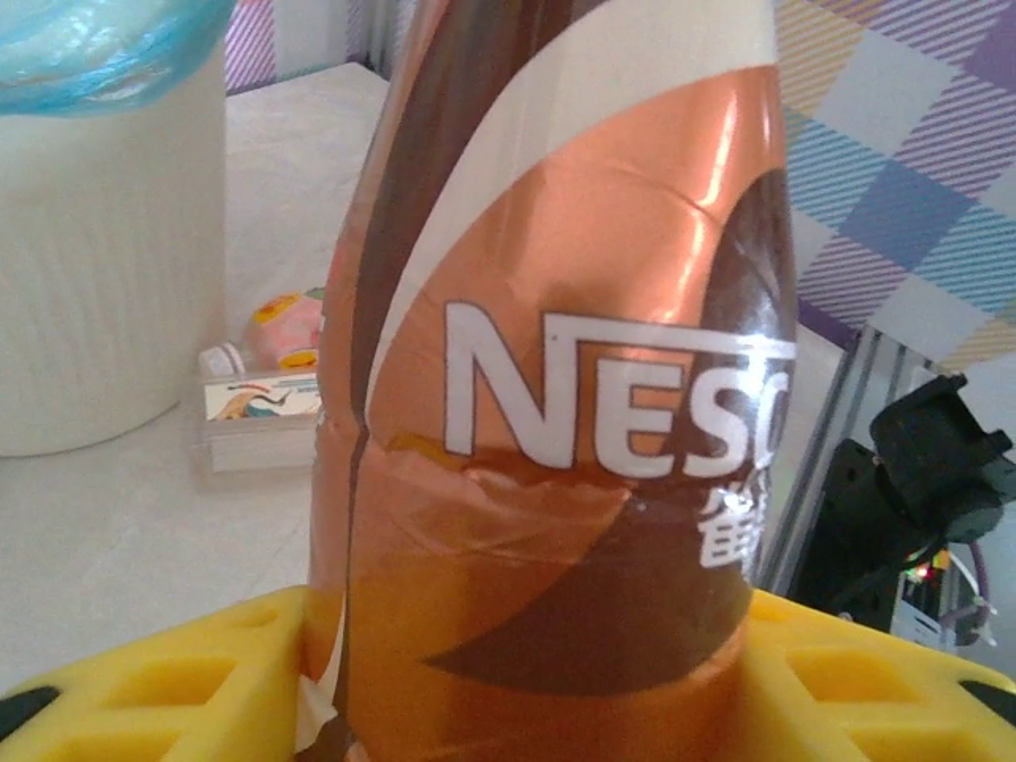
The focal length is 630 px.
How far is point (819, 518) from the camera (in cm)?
48.7
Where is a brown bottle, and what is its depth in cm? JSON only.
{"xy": [559, 340], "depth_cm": 5.6}
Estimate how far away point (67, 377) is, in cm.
33.4
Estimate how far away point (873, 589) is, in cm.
45.5
